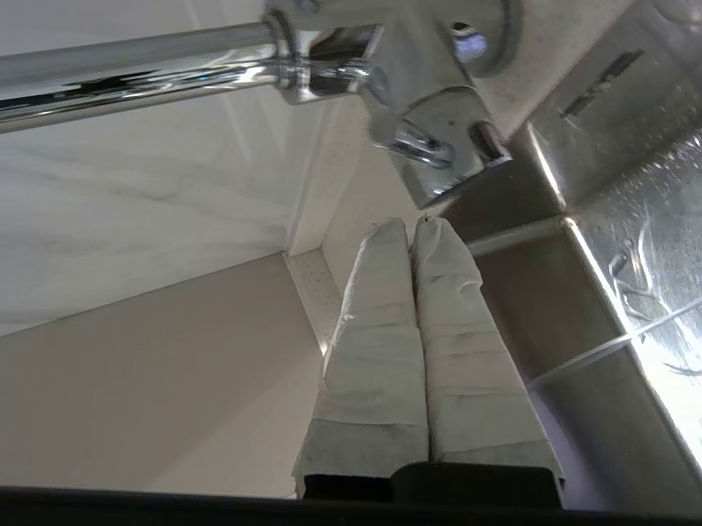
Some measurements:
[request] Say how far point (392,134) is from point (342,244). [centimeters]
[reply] 36.6 cm
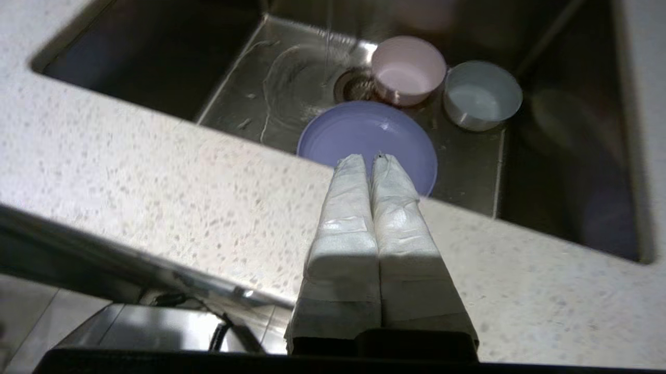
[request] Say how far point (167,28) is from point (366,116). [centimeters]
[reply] 29.5 cm
